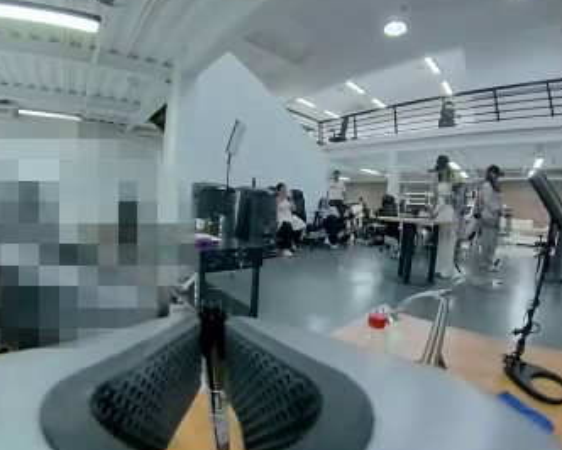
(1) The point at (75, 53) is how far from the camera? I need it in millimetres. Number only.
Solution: 1887
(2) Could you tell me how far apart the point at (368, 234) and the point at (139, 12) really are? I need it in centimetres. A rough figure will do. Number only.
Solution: 459
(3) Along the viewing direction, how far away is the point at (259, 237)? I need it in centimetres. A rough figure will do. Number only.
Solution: 346
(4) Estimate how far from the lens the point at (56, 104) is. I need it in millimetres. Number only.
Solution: 2900
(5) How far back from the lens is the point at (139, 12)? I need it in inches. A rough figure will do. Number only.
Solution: 62
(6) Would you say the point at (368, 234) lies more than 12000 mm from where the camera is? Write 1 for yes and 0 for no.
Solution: 0
